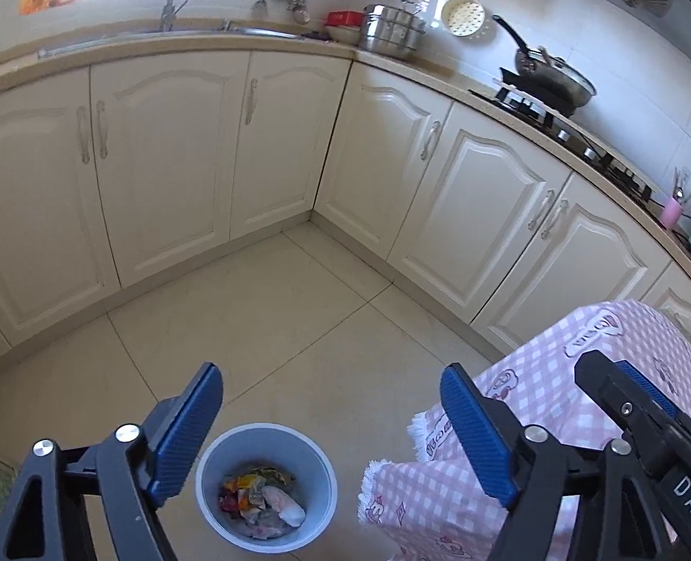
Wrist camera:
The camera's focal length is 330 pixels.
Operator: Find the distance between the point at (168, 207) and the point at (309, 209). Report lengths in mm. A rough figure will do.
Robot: About 654 mm.
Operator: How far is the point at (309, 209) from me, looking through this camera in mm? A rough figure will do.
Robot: About 1359 mm.
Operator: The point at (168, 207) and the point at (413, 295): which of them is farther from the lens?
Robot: The point at (413, 295).
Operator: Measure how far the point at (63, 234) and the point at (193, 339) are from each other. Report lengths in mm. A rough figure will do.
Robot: About 480 mm.
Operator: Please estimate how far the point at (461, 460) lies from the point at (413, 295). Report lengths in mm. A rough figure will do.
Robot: About 974 mm.
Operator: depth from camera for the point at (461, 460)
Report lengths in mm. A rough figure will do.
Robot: About 287 mm.
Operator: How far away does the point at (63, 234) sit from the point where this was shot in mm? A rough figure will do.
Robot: About 573 mm.
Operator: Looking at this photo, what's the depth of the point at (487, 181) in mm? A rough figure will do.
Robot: About 876 mm.
